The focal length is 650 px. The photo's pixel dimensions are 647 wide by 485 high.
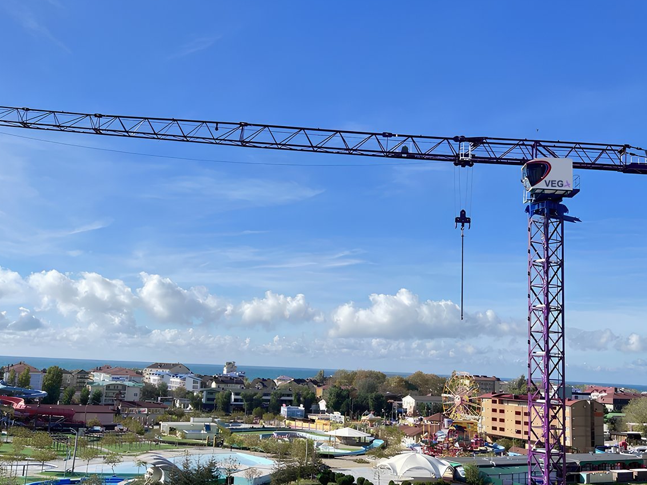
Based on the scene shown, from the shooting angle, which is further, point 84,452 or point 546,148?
point 84,452

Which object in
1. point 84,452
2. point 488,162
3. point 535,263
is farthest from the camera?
point 84,452

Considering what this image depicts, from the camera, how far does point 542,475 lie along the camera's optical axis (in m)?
40.9

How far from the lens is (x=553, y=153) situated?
1822 inches

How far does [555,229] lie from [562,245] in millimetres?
1204

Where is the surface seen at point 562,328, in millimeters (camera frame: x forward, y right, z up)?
(40564, 15215, -5486)

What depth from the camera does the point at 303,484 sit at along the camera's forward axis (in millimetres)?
65850

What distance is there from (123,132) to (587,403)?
58.6 metres

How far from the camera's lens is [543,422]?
1620 inches

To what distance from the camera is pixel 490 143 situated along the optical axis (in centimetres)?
4916

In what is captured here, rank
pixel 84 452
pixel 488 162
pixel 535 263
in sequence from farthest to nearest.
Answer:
pixel 84 452
pixel 488 162
pixel 535 263

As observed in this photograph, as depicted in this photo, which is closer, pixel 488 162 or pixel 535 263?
pixel 535 263

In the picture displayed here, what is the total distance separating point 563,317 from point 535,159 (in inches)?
451

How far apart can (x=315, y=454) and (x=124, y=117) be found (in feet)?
150

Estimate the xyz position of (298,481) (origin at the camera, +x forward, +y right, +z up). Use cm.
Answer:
(6721, -251, -2446)

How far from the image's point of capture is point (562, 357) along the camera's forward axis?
40372mm

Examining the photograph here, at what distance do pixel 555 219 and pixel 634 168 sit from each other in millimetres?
10953

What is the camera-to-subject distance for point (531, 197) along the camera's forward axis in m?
43.0

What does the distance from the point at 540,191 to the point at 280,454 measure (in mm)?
52258

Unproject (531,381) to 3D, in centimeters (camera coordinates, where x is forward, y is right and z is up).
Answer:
(4171, 1356, -907)

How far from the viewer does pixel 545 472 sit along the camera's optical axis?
39969mm

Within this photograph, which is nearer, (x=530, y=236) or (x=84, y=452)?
(x=530, y=236)

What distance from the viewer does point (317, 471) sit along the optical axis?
66300 mm
